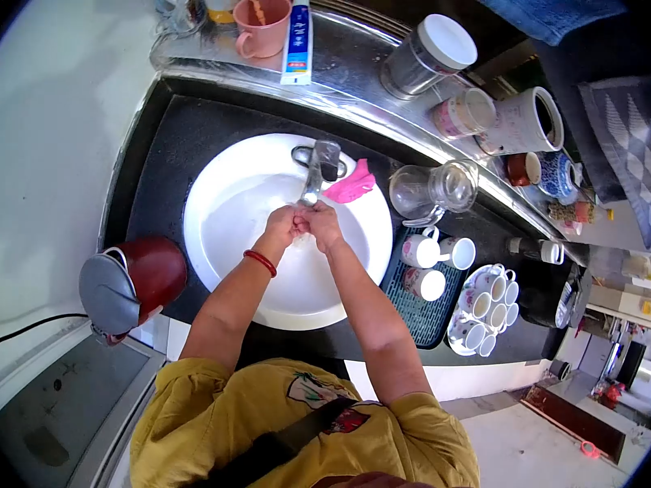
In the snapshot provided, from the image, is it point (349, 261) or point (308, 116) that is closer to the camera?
point (349, 261)

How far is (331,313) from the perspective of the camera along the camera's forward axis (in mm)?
573

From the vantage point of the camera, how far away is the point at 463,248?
0.540 metres

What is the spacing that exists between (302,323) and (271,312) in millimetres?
79

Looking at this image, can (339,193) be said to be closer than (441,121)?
No

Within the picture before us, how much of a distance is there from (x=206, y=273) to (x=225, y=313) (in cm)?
20.9

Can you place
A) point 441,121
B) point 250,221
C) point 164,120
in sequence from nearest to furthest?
point 441,121
point 164,120
point 250,221

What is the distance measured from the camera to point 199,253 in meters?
0.503

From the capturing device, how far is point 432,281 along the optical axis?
20.57 inches

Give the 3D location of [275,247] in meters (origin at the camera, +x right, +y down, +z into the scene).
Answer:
(-0.095, 0.007, 0.470)

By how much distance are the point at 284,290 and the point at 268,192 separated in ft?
0.839

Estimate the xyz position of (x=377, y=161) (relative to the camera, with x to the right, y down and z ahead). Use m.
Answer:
(0.124, -0.199, 0.568)

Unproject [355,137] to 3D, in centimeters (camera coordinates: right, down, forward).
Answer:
(7.0, -24.7, 53.8)

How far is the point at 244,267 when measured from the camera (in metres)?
0.416

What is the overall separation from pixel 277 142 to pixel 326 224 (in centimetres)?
22.1

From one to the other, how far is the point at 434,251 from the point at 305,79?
1.458ft

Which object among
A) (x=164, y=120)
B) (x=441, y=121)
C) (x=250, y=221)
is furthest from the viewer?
(x=250, y=221)

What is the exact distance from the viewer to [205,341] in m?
0.299

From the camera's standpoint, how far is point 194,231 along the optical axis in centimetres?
49.6

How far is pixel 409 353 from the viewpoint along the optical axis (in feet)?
1.039

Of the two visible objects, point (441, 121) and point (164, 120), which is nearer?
point (441, 121)

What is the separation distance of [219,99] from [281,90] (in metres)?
0.171

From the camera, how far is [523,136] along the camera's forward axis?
32.3 cm
